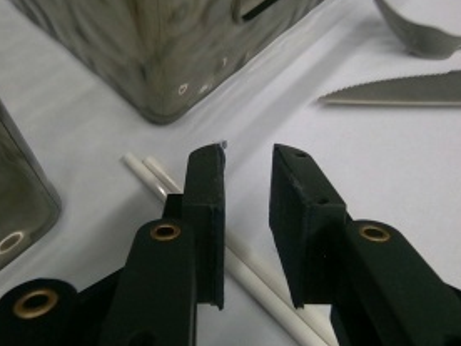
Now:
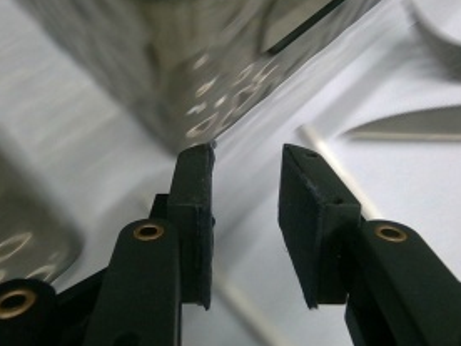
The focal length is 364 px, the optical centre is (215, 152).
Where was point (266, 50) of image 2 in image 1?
[241, 16]
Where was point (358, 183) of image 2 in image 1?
[330, 145]
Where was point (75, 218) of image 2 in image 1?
[55, 184]
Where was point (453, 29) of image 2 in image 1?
[409, 11]
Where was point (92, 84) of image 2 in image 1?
[69, 57]
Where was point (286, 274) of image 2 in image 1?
[266, 230]
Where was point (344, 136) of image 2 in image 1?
[316, 103]
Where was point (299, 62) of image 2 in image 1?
[271, 36]
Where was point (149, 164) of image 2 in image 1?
[128, 132]
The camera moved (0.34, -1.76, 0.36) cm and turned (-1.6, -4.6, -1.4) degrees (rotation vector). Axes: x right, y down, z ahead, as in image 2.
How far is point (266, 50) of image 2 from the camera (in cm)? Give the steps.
In image 1: (241, 16)
Lens distortion: small
Without the rotation = (241, 16) rotated by (1.6, 4.6, 1.4) degrees = (275, 4)
Shift in y = 4 - 50 = -46 px
Pixels from centre = 4 - 152 = -148 px
Depth = (focal length · move down - pixels from centre · move ahead) / shift = (364 · (-1.76) - (-148) · 0.36) / (-46) = (-640.64 - (-53.28)) / (-46) = -587.36 / (-46) = 12.8 cm
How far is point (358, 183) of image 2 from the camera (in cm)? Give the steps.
In image 1: (330, 145)
Lens distortion: small
Without the rotation = (330, 145) rotated by (1.6, 4.6, 1.4) degrees = (363, 138)
Shift in y = 138 - 183 = -45 px
Pixels from centre = 138 - 152 = -14 px
Depth = (focal length · move down - pixels from centre · move ahead) / shift = (364 · (-1.76) - (-14) · 0.36) / (-45) = (-640.64 - (-5.04)) / (-45) = -635.6 / (-45) = 14.1 cm
